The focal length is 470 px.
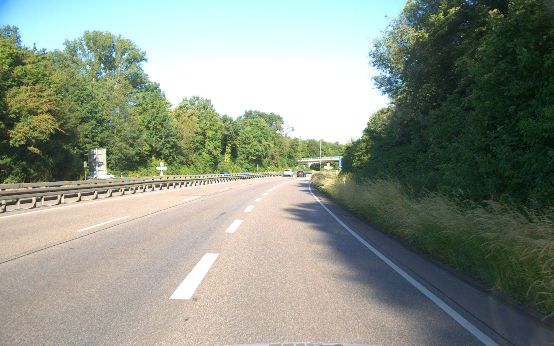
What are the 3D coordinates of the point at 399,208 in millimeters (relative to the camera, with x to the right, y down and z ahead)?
(2518, 788, 9919)

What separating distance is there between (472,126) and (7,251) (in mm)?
13788

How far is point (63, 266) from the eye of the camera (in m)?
7.41

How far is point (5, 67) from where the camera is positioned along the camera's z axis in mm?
42453

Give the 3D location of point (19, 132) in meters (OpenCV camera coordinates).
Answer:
(-23.19, -3.19, 41.21)

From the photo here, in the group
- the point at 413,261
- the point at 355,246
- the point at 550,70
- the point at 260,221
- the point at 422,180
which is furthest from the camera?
the point at 422,180

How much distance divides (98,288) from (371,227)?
29.1 feet

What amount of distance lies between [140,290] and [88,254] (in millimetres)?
3070

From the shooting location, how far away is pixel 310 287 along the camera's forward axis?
6.27 metres

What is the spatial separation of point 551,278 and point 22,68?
2114 inches

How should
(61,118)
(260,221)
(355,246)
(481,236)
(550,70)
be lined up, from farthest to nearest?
1. (61,118)
2. (260,221)
3. (550,70)
4. (355,246)
5. (481,236)

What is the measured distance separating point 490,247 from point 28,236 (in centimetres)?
966

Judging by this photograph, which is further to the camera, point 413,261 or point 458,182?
point 458,182

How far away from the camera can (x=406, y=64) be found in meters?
26.7

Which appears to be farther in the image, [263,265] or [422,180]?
[422,180]

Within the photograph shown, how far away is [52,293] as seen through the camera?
19.0ft

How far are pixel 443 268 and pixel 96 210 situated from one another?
44.5ft

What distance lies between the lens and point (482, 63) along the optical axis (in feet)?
45.2

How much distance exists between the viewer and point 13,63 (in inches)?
1838

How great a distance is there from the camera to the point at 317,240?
10741mm

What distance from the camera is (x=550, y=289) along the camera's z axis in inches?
193

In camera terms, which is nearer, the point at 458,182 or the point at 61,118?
the point at 458,182

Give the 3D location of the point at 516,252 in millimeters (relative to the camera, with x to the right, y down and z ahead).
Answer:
(2843, 945, 5639)
